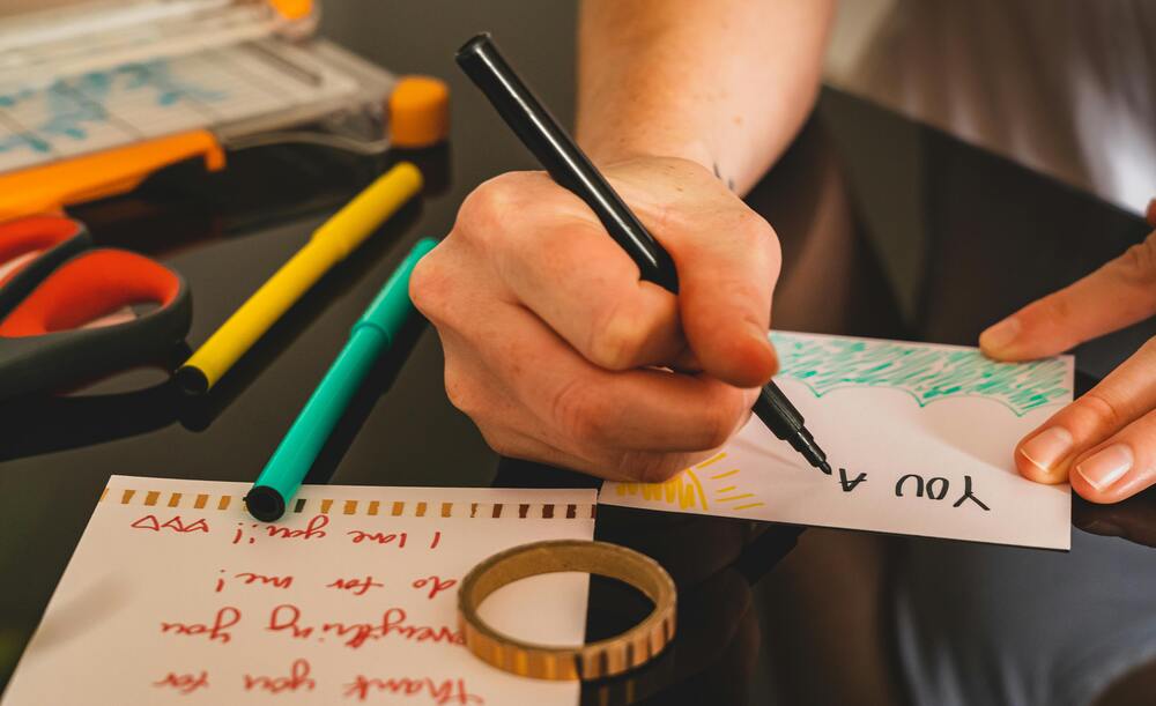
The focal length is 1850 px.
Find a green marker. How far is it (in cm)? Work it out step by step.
Position in the image: (335, 393)
Edges: (257, 518), (430, 238)
Size in the image = sqrt((430 - 257)^2 + (518 - 238)^2) = 329 px
True size: about 9.6 cm
Distance = focal length * true size / size in the image = 1850 * 9.6 / 329 = 54.0 cm
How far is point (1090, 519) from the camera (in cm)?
50.6
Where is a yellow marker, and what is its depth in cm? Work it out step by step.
Position in the image: (297, 277)
Edges: (182, 388), (415, 166)
Size in the image = sqrt((415 - 182)^2 + (388 - 166)^2) = 322 px
True size: about 10.8 cm
Distance = focal length * true size / size in the image = 1850 * 10.8 / 322 = 62.0 cm
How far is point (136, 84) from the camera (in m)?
0.724
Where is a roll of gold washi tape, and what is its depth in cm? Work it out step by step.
Position in the image: (576, 655)
Edges: (458, 611), (673, 609)
Size in the image = sqrt((673 - 458)^2 + (611 - 609)^2) = 215 px
True size: about 5.3 cm
Distance = focal length * true size / size in the image = 1850 * 5.3 / 215 = 45.6 cm
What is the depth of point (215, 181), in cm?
70.2
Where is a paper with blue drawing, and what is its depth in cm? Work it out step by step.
Position in the image: (890, 447)
Edges: (602, 489), (1071, 399)
Size in the image = sqrt((1071 - 602)^2 + (489 - 399)^2) = 478 px
True size: about 13.7 cm
Distance = focal length * true size / size in the image = 1850 * 13.7 / 478 = 53.0 cm
